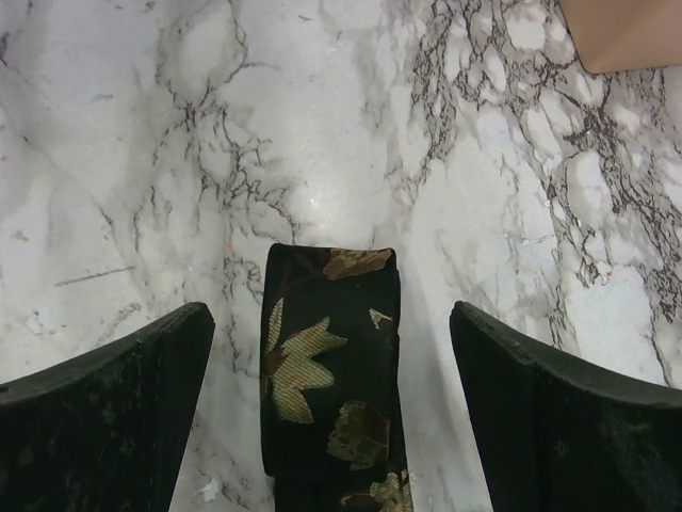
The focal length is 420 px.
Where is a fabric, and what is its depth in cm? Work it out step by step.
Location: (333, 437)
Edges: (261, 382), (396, 375)
Size in pixels = sqrt((396 - 261)^2 + (382 - 375)^2) = 135 px
True size: about 4.0 cm
Depth = focal length * true size / size in pixels = 420 * 4.0 / 135 = 12.4 cm
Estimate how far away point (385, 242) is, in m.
0.19
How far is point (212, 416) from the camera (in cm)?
16.3
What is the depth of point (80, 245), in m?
0.17
